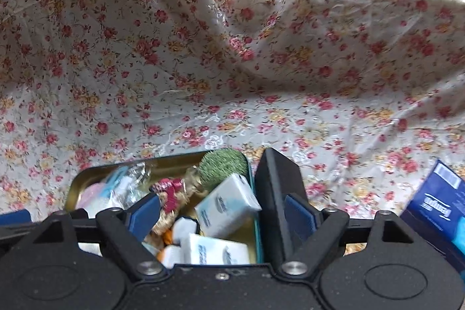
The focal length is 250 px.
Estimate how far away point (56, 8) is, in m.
0.39
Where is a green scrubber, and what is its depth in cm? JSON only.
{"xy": [218, 164], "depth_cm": 31.4}
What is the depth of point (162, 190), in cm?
30.5
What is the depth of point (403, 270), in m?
0.05
